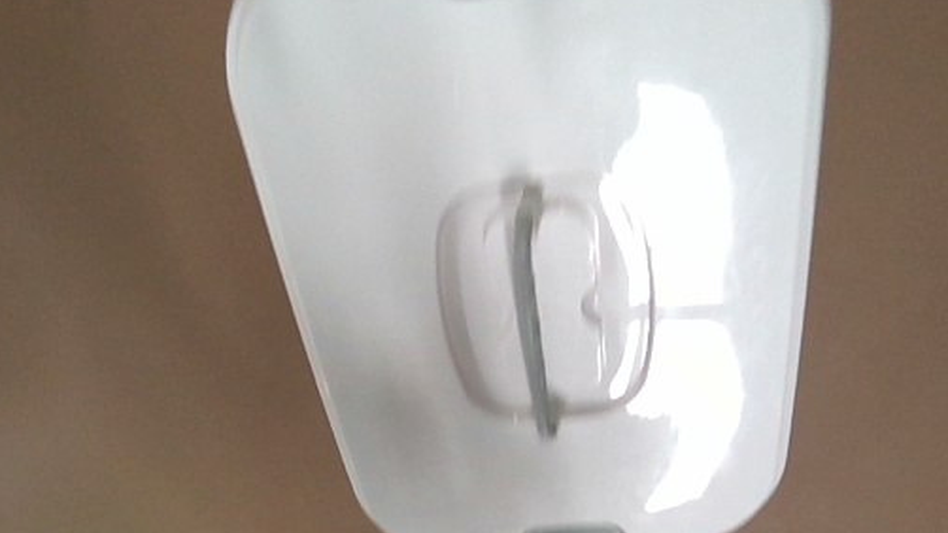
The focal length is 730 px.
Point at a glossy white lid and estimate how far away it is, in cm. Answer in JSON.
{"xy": [646, 84], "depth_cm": 28.5}
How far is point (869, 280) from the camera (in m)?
0.49
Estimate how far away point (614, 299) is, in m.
0.34
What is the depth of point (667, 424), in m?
0.38
